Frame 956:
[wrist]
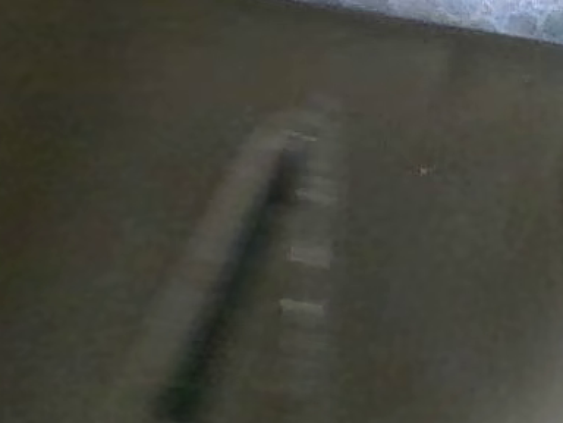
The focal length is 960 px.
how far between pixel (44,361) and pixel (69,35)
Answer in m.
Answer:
0.061
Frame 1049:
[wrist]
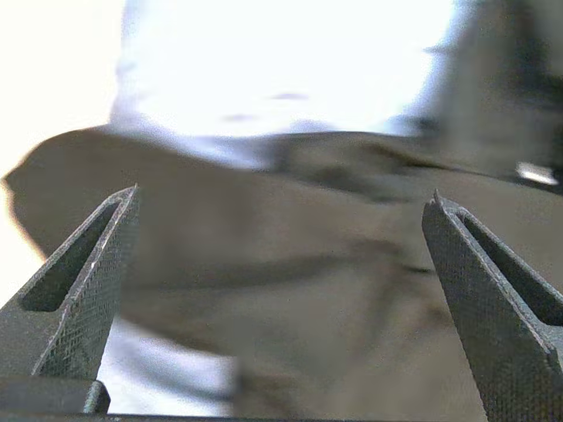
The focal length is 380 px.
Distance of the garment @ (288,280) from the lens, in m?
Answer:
0.326
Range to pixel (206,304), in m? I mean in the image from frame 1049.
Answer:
0.306
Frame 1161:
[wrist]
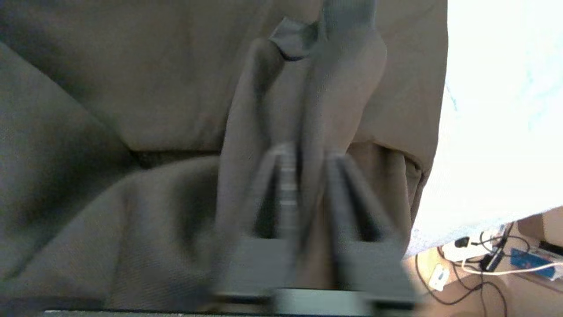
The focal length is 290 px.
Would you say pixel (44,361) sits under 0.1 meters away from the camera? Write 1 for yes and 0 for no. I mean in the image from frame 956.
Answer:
0
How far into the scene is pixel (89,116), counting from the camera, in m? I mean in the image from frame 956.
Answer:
0.180
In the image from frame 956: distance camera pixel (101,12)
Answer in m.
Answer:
0.183
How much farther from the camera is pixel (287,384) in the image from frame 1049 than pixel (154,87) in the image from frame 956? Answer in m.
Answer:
0.151
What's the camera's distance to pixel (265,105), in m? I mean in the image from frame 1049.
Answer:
0.327
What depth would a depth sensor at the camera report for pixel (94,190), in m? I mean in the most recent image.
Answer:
0.173
